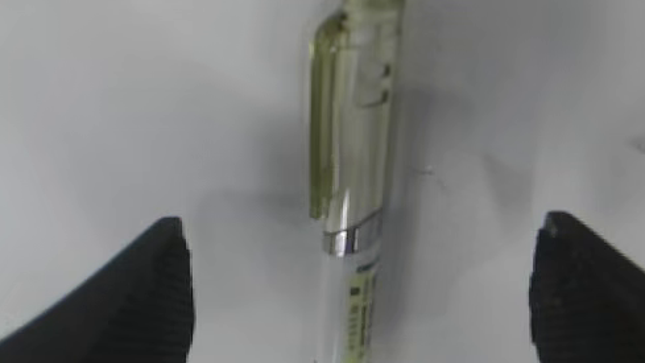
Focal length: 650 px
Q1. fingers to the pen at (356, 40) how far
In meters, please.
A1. 0.037 m

